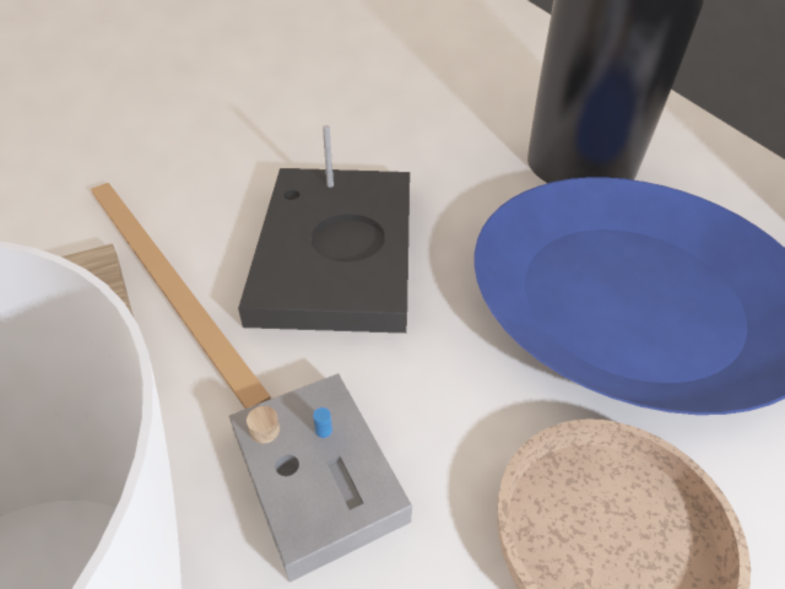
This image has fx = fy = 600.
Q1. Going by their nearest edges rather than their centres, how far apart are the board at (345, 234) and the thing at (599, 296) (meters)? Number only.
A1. 0.036

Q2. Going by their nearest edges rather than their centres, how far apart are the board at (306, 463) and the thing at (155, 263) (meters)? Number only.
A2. 0.007

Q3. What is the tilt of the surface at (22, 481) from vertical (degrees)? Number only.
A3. 11

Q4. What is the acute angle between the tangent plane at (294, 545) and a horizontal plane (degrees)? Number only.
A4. 0

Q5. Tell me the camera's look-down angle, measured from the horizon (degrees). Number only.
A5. 45

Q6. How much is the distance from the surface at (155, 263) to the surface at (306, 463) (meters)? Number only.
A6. 0.169

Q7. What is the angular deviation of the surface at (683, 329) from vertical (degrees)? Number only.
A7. 90

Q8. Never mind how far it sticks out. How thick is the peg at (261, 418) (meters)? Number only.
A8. 0.013

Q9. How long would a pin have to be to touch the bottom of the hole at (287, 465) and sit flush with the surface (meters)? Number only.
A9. 0.009

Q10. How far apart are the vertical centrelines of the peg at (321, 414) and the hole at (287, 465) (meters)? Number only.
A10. 0.022

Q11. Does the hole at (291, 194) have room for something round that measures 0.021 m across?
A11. no

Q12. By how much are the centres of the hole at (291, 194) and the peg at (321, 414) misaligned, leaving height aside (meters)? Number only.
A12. 0.175

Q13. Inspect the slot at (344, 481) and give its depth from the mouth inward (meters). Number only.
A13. 0.004

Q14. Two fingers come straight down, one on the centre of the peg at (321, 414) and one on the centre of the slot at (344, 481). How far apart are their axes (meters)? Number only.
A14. 0.026

